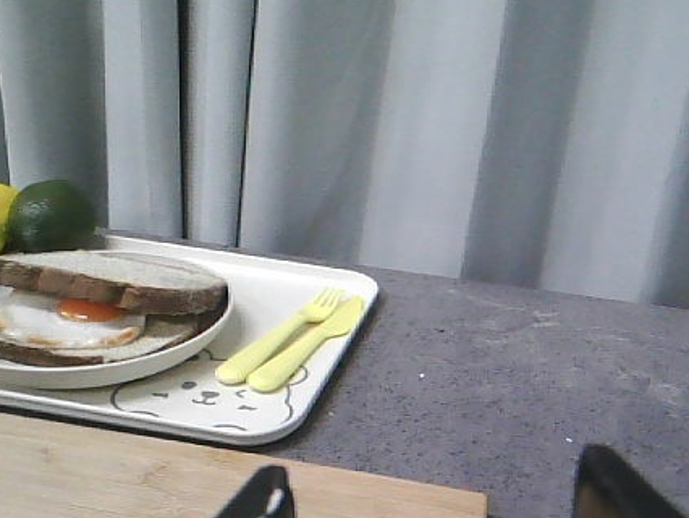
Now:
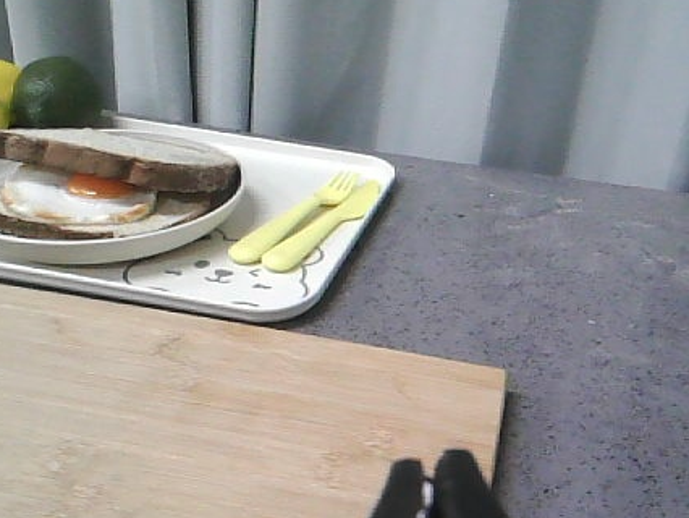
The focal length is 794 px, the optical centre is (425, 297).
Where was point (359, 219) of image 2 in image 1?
[344, 336]
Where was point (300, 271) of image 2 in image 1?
[284, 391]
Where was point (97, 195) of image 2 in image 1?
[88, 318]
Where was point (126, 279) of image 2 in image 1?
[114, 403]
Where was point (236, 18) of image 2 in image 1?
[227, 142]
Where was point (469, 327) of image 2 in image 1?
[450, 447]
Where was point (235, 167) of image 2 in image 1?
[223, 288]
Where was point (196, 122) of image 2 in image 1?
[186, 237]
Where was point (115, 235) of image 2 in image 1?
[105, 360]
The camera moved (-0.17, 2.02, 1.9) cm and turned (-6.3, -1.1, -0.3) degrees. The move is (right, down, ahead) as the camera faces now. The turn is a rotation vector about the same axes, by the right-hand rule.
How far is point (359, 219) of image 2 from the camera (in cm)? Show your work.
In image 1: (344, 336)
Lens distortion: small
Corrected for the turn = (344, 336) rotated by (6.3, 1.1, 0.3) degrees = (359, 248)
Parallax in y = 248 - 219 = 29 px
Pixels from centre = 248 - 297 = -49 px
Depth = (focal length * move down - pixels from centre * move ahead) / parallax = (794 * 2.02 - (-49) * 1.9) / 29 = (1603.88 - (-93.1)) / 29 = 1696.98 / 29 = 58.5 cm
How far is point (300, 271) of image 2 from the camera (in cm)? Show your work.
In image 1: (284, 391)
Lens distortion: small
Corrected for the turn = (284, 391) rotated by (6.3, 1.1, 0.3) degrees = (300, 302)
Parallax in y = 302 - 271 = 31 px
Pixels from centre = 302 - 297 = 5 px
Depth = (focal length * move down - pixels from centre * move ahead) / parallax = (794 * 2.02 - 5 * 1.9) / 31 = (1603.88 - 9.5) / 31 = 1594.38 / 31 = 51.4 cm
